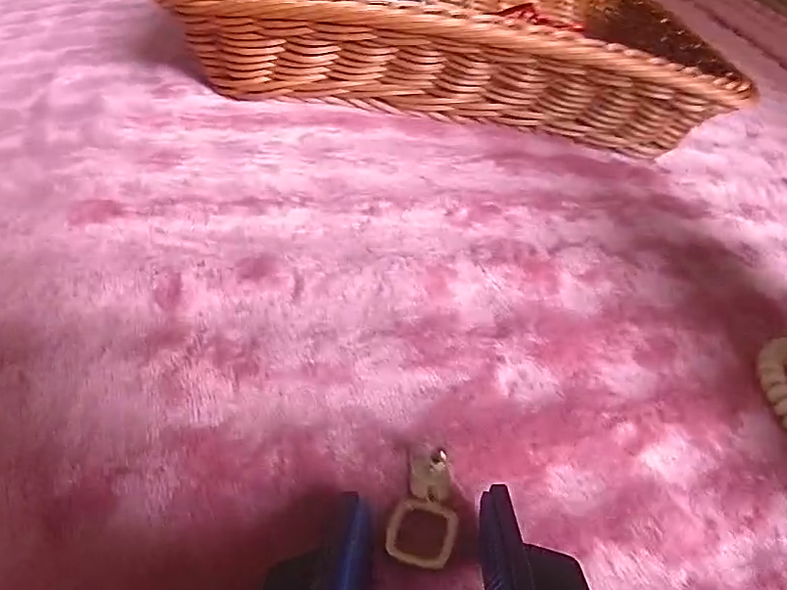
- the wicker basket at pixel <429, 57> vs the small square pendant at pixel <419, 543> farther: wicker basket
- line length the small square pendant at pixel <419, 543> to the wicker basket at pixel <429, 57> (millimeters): 198
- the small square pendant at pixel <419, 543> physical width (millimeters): 13
